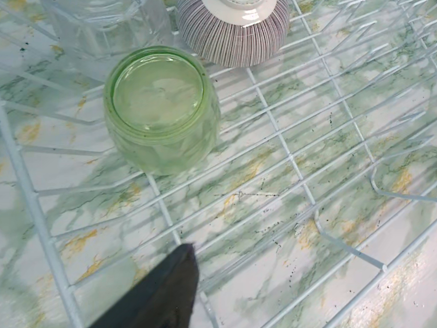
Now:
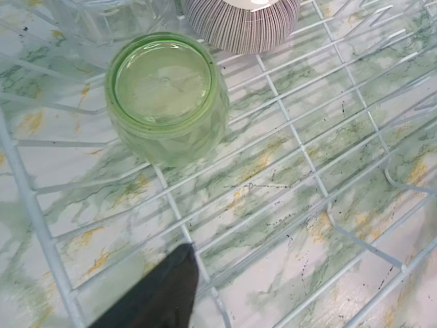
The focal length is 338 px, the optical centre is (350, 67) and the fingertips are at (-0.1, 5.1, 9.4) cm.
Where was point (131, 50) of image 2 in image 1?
[129, 62]
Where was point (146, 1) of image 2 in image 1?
[143, 18]
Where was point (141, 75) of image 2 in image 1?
[137, 87]
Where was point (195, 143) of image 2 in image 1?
[187, 150]
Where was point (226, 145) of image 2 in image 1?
[217, 155]
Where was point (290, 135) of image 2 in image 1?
[279, 145]
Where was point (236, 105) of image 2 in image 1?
[227, 117]
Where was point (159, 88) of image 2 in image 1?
[154, 99]
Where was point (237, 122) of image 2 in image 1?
[228, 132]
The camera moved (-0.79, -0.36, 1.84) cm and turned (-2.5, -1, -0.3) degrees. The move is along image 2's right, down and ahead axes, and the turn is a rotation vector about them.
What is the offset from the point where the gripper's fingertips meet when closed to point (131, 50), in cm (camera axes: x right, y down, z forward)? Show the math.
Same point in image 1: (129, 62)
Lens distortion: small
With the camera's turn undone = (129, 62) rotated by (2.5, 1, 0.3) degrees = (137, 46)
Parallax in x = 137 - 131 = 6 px, too small to triangulate
Depth by eye ≈ 20.3 cm
Right of the camera = (x - centre x) * depth / focal length = (131 - 350) * 20.3 / 338 = -13.2 cm
Down from the camera = (y - centre y) * depth / focal length = (50 - 67) * 20.3 / 338 = -1.0 cm
From the fingertips = (right, down, depth) - fingertips = (-13.2, -1.0, 20.3) - (-0.1, 5.1, 9.4) = (-13.1, -6.1, 10.9) cm
Would the fingertips close on that exact spot? no
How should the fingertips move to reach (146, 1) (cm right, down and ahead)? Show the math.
Same point in image 1: (143, 18)
Lens distortion: small
With the camera's turn undone = (143, 18) rotated by (2.5, 1, 0.3) degrees = (150, 2)
Parallax in x = 150 - 146 = 4 px, too small to triangulate
Depth by eye ≈ 23.4 cm
Right of the camera ≈ -14.3 cm
Down from the camera ≈ -4.3 cm
From the fingertips = (right, down, depth) - fingertips = (-14.3, -4.3, 23.4) - (-0.1, 5.1, 9.4) = (-14.2, -9.4, 14.0) cm
Would the fingertips close on that exact spot? no
